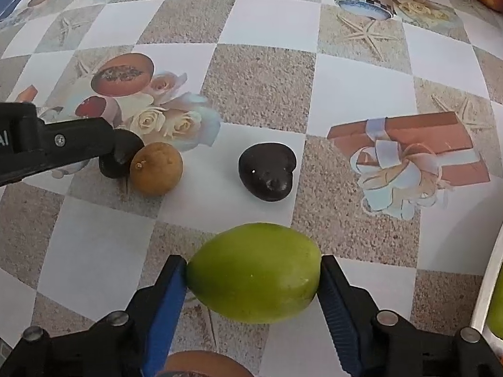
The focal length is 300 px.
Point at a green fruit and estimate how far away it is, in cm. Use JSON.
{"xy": [259, 271], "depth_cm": 9.7}
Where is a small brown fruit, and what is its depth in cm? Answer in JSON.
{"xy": [157, 164], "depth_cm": 13.3}
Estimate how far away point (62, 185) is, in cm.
15.9
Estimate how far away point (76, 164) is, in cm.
16.3
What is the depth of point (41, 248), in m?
0.144
